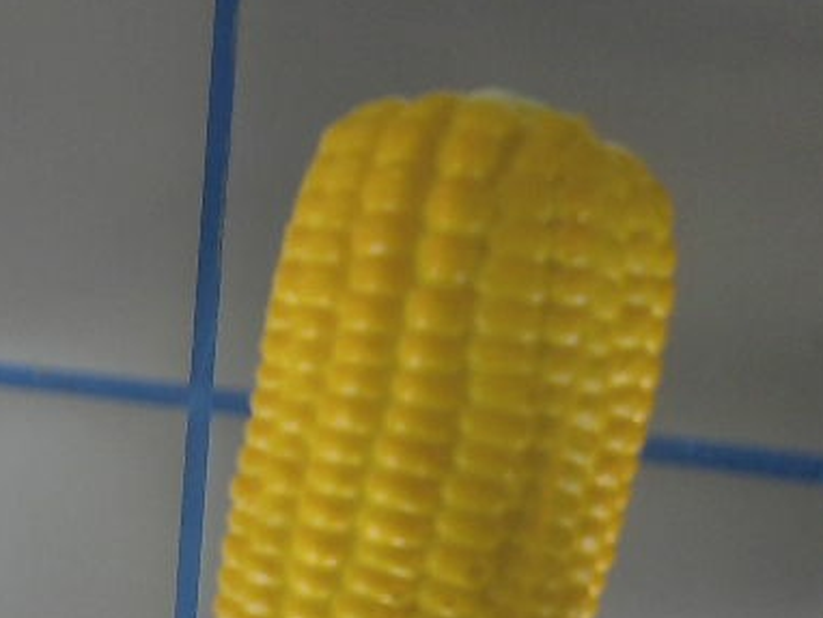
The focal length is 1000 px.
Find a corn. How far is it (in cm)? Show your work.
Position in the image: (475, 293)
Opposite edges: (230, 504), (604, 580)
Span in pixels = √((604 − 230)² + (580 − 504)²) = 382 px
Actual span ≈ 4.9 cm
Depth = focal length × actual span / span in pixels = 1000 × 4.9 / 382 = 12.8 cm
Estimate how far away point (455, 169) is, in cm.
12.1
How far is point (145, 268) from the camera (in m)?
0.389
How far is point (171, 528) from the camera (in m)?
0.402
